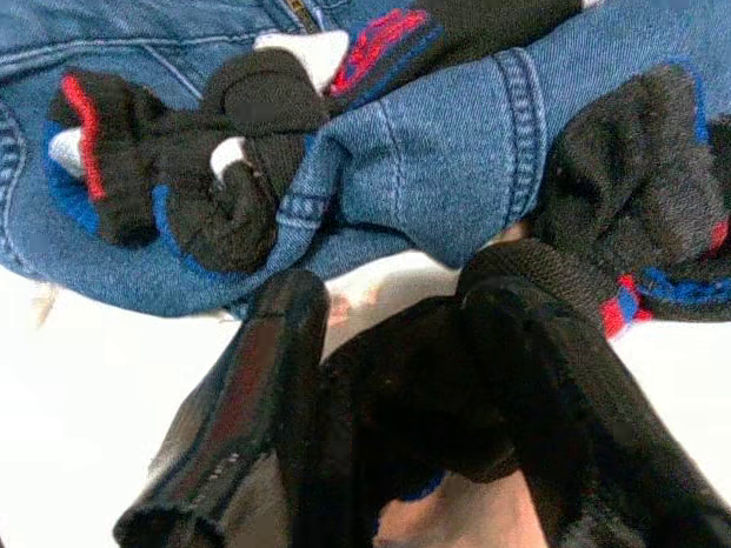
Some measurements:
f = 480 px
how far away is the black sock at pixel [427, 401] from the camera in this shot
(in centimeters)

Somewhere near 11.0 cm.

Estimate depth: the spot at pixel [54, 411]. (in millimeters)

The depth is 148 mm.

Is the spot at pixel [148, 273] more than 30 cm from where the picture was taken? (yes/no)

No.

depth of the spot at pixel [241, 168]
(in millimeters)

Estimated at 118 mm.

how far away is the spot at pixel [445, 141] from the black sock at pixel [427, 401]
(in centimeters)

roughly 6.3 cm

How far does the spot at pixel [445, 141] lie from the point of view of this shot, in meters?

Estimated at 0.118 m.

